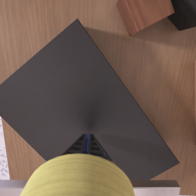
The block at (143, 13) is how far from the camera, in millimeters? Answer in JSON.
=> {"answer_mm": 128}
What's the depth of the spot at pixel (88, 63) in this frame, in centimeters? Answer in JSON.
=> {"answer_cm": 13.6}
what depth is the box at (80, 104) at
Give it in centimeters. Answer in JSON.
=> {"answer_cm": 14.7}
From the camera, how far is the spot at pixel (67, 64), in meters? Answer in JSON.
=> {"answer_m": 0.136}
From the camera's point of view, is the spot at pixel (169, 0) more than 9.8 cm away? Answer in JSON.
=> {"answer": true}
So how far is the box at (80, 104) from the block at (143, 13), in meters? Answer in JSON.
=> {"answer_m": 0.100}
